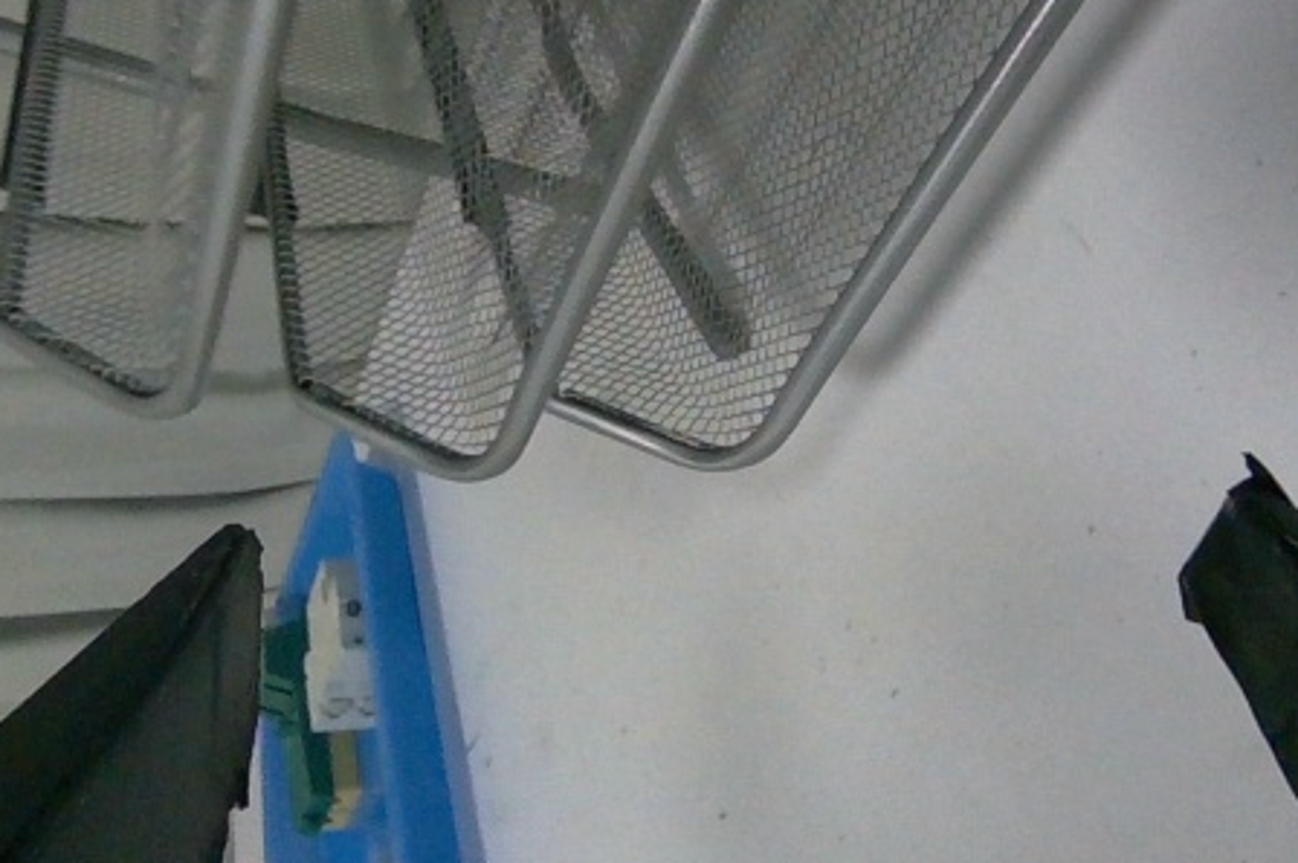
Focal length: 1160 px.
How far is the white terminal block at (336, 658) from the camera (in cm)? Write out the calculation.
Real span: about 8.1 cm
Opposite edges: (326, 563), (344, 727)
Span in the image = sqrt((344 - 326)^2 + (727 - 563)^2) = 165 px
Distance = focal length * real span / span in the image = 1160 * 8.1 / 165 = 56.9 cm
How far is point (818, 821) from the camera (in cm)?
28.0
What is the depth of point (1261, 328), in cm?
19.0
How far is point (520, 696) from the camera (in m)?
0.45
